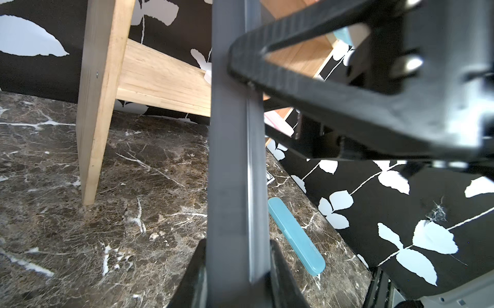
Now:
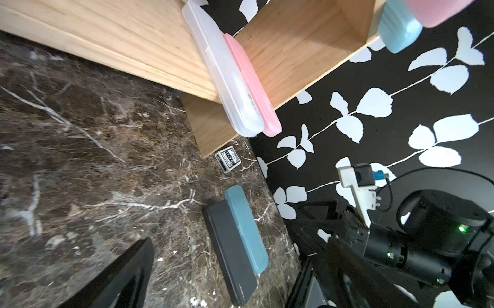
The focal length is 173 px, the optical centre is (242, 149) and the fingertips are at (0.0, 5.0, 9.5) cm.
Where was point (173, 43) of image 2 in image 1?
[203, 93]
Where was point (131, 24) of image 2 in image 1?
[182, 89]
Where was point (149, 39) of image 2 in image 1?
[191, 94]
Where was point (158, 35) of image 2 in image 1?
[194, 91]
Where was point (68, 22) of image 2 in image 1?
[159, 94]
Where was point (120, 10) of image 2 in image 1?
[176, 85]
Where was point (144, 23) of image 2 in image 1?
[187, 88]
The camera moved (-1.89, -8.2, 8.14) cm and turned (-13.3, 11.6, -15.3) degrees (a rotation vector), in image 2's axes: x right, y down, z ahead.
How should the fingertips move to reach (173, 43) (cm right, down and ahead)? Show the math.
Match in image 1: (203, 93)
Lens distortion: small
Corrected for the turn = (203, 93) rotated by (13.3, -11.6, 15.3) degrees = (183, 23)
Shift in y = 23 - 43 = -20 px
Pixels from centre = 23 - 149 = -126 px
Depth = (focal length * move down - pixels from centre * move ahead) / shift = (173 * (-8.2) - (-126) * 8.14) / (-20) = (-1418.6 - (-1025.64)) / (-20) = -392.96 / (-20) = 19.6 cm
Right of the camera ≈ -7.8 cm
Down from the camera ≈ -11.3 cm
From the fingertips = (right, down, depth) - fingertips = (-7.8, -11.3, 19.6) - (0.0, 5.0, 9.5) = (-7.8, -16.3, 10.1) cm
Between the fingers? no
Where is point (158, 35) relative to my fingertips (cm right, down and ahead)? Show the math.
Match in image 1: (194, 91)
Lens distortion: small
Corrected for the turn = (194, 91) rotated by (13.3, -11.6, 15.3) degrees = (172, 16)
Shift in y = 16 - 35 = -19 px
Pixels from centre = 16 - 149 = -133 px
Depth = (focal length * move down - pixels from centre * move ahead) / shift = (173 * (-8.2) - (-133) * 8.14) / (-19) = (-1418.6 - (-1082.62)) / (-19) = -335.98 / (-19) = 17.7 cm
Right of the camera ≈ -8.6 cm
Down from the camera ≈ -11.0 cm
From the fingertips = (right, down, depth) - fingertips = (-8.6, -11.0, 17.7) - (0.0, 5.0, 9.5) = (-8.6, -16.0, 8.2) cm
Between the fingers? no
